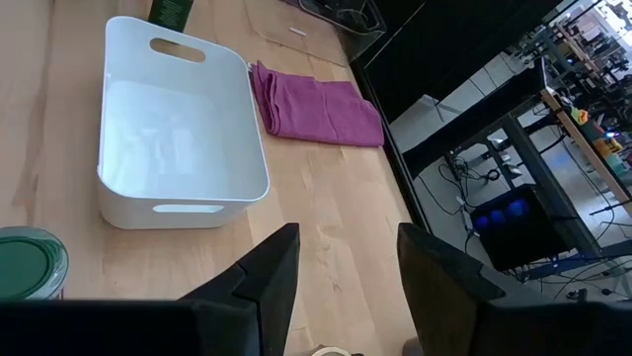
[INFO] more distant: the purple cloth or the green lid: the purple cloth
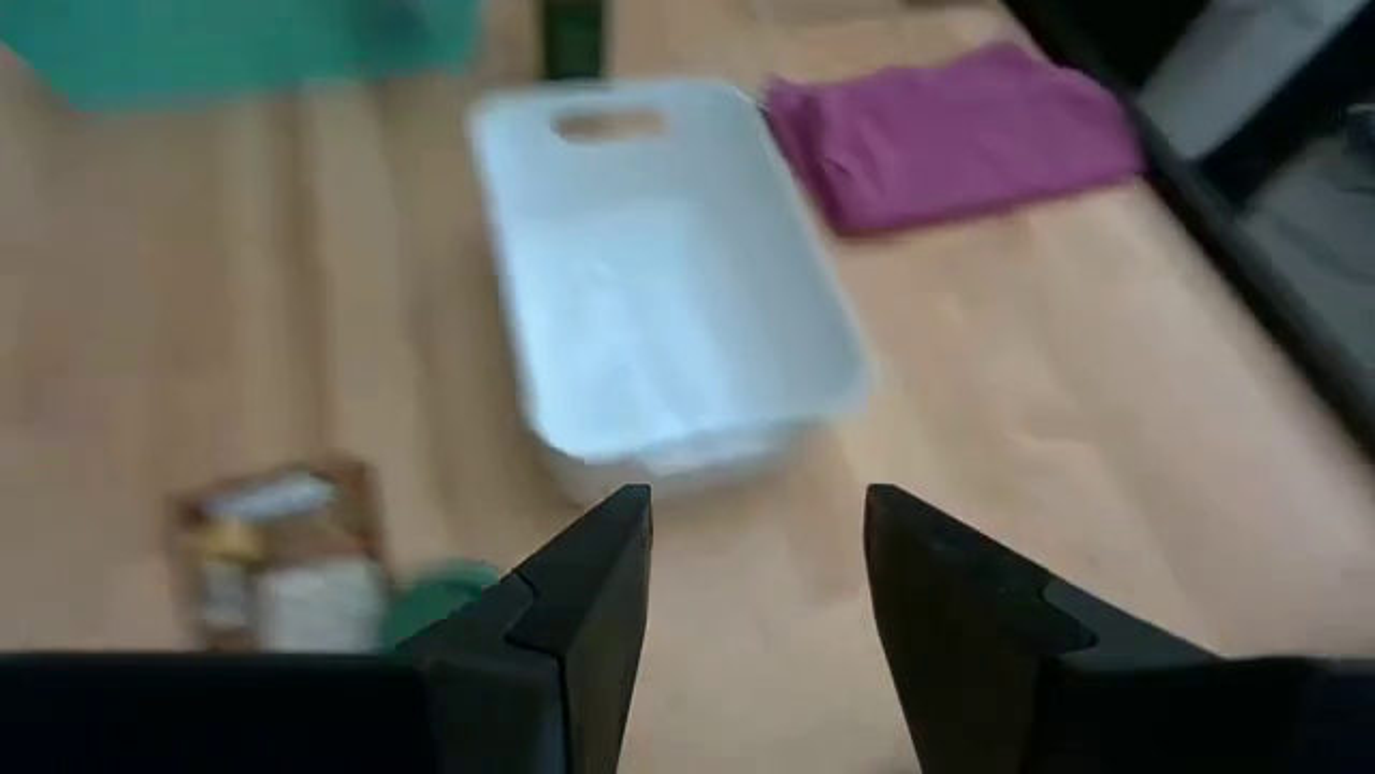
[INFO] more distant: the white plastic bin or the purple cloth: the purple cloth
